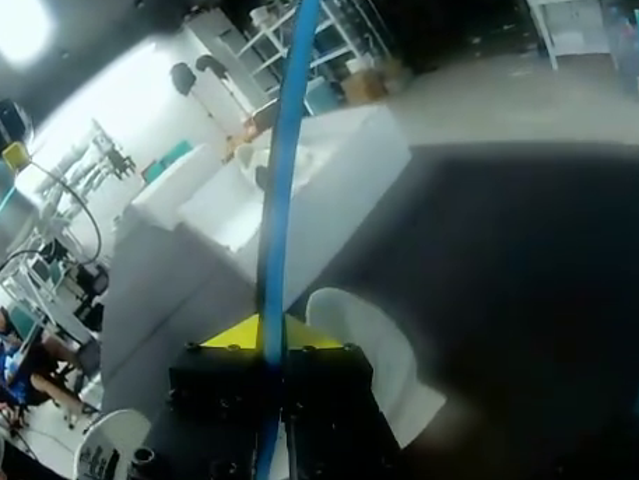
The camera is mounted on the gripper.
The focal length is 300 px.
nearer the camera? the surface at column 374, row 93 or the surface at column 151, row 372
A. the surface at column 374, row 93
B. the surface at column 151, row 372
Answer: B
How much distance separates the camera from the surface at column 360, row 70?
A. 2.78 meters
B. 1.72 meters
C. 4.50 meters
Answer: A
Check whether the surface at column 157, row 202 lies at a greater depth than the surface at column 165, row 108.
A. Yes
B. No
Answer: B
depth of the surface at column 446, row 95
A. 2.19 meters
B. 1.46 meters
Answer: A
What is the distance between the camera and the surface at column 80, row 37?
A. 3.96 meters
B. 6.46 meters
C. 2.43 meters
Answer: C
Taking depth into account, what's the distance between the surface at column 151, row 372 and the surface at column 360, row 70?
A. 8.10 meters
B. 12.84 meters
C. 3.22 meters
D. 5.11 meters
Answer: C
